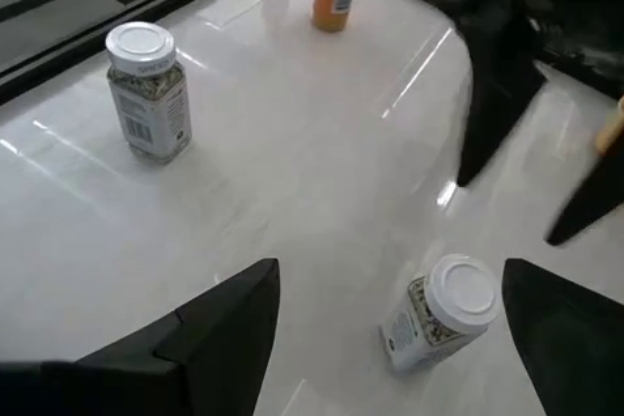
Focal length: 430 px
[request] Relative to the lid located at (138, 41), is steering to the left a move toward or away from it?
[reply] toward
[request] Is more or less of the white-capped jar located at (147, 76) found on the photo's left half than on its right half?
[reply] more
